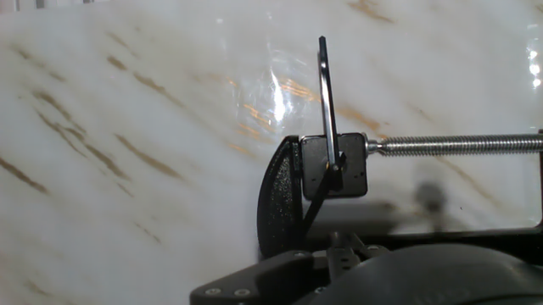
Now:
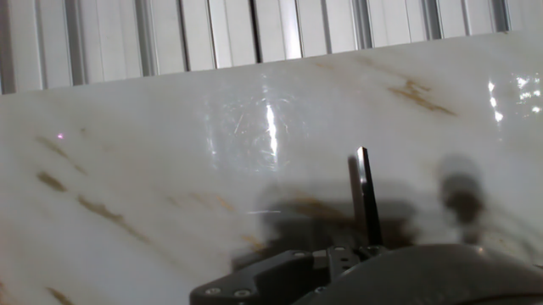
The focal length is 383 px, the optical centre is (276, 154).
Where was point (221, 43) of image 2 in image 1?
out of view
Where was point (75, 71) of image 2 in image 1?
out of view
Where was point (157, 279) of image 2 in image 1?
[187, 130]
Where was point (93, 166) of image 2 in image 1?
[145, 54]
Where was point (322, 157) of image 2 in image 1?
[300, 51]
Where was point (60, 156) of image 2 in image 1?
[123, 46]
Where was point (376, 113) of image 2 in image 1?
[338, 21]
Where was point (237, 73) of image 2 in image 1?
out of view
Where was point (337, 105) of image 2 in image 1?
[311, 15]
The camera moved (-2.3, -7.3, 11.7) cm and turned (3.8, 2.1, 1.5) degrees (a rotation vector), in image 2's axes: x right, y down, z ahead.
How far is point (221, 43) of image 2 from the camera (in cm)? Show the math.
Same point in image 1: out of view, so can't triangulate
Depth ≈ 24.7 cm
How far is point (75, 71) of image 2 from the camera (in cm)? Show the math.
Same point in image 1: out of view, so can't triangulate
Depth ≈ 24.5 cm
